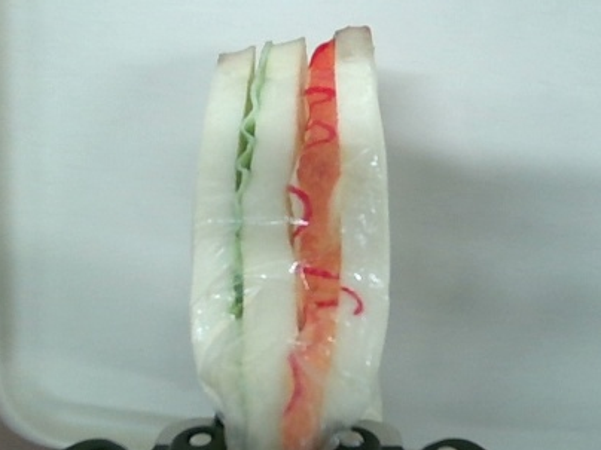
The tray @ 598,143 is at a depth of 230 mm.
Measured from the camera, the sandwich @ 289,276 is 127 mm away.
Compared with the surface at 45,49, the surface at 29,314 is farther from the lens by 38 mm.
The distance from the surface at 400,305 to the sandwich @ 289,276 is 143 mm.
